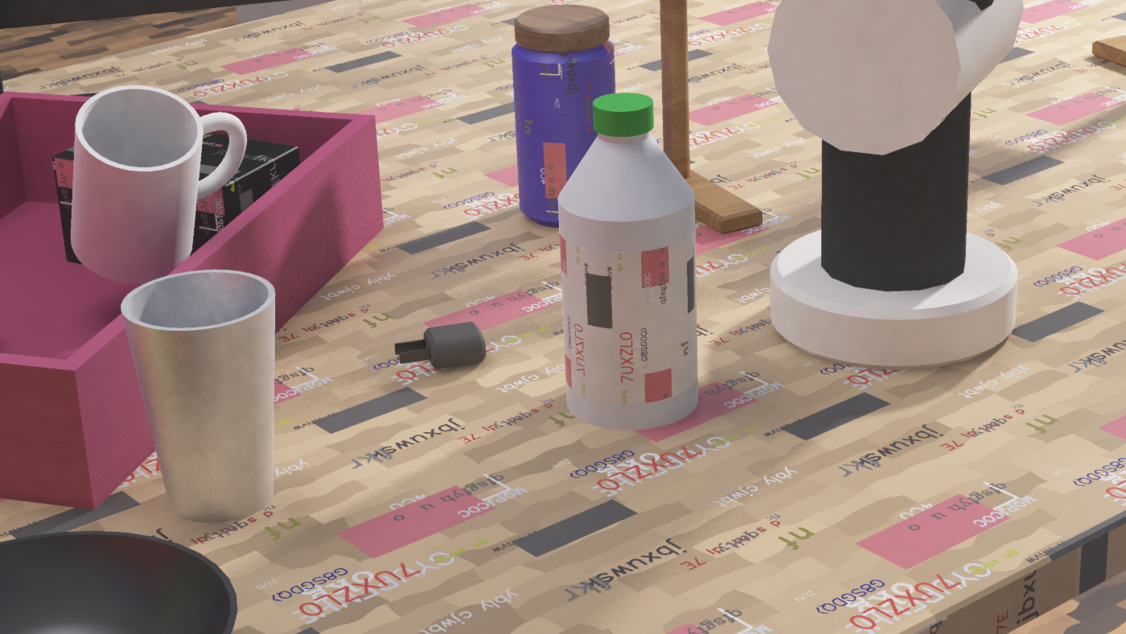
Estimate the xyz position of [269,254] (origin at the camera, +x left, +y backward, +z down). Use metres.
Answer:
(0.165, -1.263, -0.035)

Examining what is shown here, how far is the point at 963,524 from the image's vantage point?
1.047m

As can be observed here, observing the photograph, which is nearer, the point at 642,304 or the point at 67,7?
the point at 642,304

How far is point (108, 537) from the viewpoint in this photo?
991mm

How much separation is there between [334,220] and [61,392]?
0.308 metres

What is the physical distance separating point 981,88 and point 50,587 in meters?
0.879

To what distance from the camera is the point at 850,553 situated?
1027mm

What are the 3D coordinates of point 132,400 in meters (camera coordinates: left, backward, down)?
(0.215, -1.122, 0.042)

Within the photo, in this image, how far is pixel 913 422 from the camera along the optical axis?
114.5cm

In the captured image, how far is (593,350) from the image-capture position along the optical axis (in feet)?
3.735

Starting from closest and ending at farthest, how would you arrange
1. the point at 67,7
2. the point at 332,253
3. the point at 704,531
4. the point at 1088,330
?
the point at 704,531
the point at 1088,330
the point at 332,253
the point at 67,7

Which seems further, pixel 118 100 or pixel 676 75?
pixel 676 75

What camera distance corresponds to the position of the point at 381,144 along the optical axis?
1.571 metres

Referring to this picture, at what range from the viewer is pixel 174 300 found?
1088mm

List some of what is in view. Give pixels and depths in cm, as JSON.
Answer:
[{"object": "jar", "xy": [556, 98], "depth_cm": 137.1}, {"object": "bottle", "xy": [628, 276], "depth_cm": 111.5}]

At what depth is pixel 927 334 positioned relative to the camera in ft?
3.907

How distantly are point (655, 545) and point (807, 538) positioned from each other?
0.070 meters

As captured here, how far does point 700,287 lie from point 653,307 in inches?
7.67
